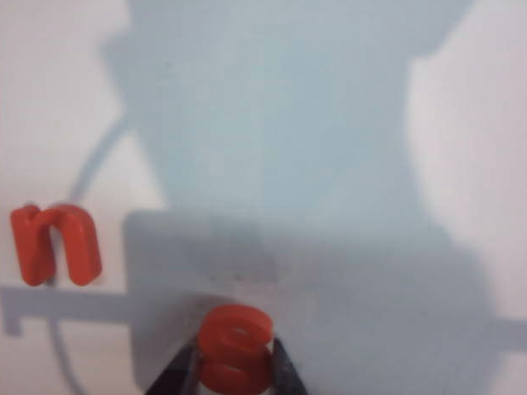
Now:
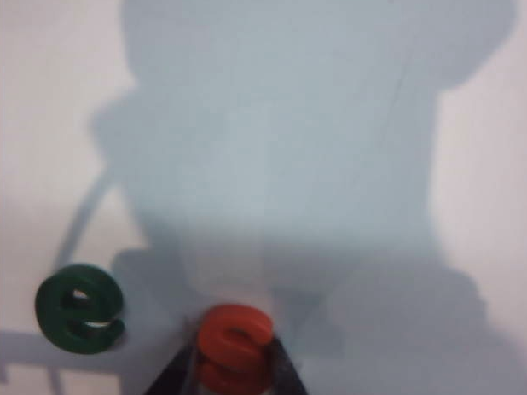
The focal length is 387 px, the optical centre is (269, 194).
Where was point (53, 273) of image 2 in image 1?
out of view
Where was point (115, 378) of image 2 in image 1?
out of view
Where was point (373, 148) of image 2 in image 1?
out of view
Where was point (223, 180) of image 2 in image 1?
out of view
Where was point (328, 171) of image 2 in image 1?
out of view
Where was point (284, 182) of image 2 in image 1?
out of view
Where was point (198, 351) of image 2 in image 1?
on the gripper
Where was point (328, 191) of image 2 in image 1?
out of view
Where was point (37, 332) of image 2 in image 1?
out of view
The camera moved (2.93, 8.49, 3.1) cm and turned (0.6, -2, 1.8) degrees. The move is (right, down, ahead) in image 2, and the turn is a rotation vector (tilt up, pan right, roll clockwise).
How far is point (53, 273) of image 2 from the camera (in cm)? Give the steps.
In image 1: out of view, so can't triangulate
Depth by eye ~ 10.5 cm
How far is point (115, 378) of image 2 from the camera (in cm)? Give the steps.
In image 1: out of view, so can't triangulate
Depth by eye ~ 11.2 cm
